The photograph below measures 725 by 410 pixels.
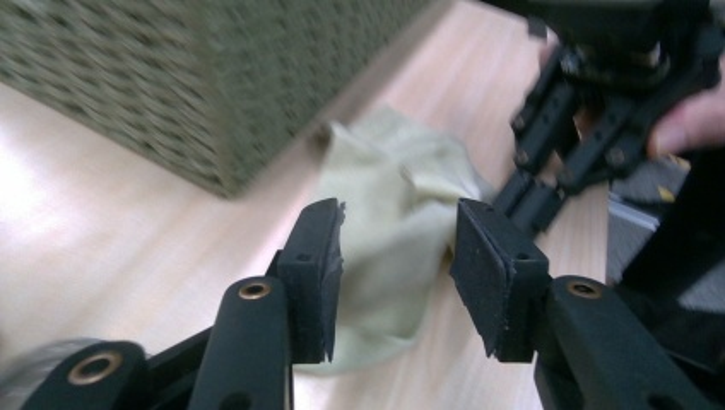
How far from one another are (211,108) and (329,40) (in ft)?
0.329

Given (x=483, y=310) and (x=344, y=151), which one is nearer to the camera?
(x=483, y=310)

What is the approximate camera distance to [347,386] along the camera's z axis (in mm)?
151

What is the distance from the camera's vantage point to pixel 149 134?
189 millimetres

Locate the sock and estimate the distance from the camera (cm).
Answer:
(394, 248), 18.2 cm

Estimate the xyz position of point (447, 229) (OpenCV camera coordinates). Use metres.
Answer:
(0.044, 0.013, 0.188)

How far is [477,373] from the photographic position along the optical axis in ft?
0.534

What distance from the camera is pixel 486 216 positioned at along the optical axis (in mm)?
92

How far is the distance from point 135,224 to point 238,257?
2.14 inches

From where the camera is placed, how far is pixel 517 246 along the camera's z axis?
0.253 ft

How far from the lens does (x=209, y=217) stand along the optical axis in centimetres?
19.1

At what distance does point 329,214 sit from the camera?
0.094 meters

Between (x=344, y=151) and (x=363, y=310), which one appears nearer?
(x=363, y=310)

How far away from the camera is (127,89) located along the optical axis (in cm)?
17.2

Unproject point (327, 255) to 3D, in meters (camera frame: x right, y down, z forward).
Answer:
(-0.007, 0.011, 0.079)

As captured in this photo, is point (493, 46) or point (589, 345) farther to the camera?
point (493, 46)

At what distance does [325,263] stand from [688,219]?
1.381 ft

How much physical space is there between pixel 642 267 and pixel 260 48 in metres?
0.451
